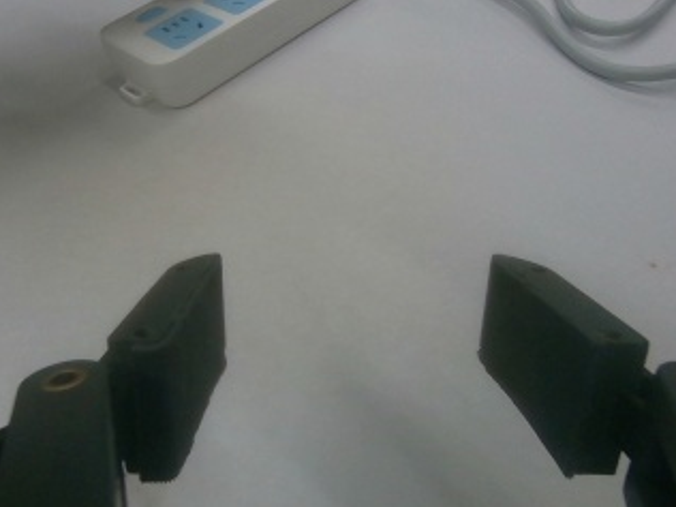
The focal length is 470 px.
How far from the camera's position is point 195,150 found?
0.227m

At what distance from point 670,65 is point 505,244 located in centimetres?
13.5

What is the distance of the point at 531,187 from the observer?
202 mm

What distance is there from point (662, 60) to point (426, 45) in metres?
0.119

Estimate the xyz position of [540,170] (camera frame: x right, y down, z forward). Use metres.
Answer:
(0.088, -0.036, 0.207)

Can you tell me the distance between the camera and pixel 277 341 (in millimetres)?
167

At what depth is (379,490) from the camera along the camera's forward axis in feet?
0.454

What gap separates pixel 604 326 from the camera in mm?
76

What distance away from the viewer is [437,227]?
0.632 ft

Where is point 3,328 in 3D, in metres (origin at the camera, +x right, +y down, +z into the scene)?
(-0.132, 0.030, 0.175)

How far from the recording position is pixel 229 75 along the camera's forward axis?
25.5 centimetres

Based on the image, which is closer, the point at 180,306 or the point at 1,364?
the point at 180,306

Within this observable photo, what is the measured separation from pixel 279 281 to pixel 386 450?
7.3cm

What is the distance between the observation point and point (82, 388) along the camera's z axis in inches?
2.47

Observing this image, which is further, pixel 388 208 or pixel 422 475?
pixel 388 208

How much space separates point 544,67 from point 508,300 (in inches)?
7.92

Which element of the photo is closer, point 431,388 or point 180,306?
point 180,306
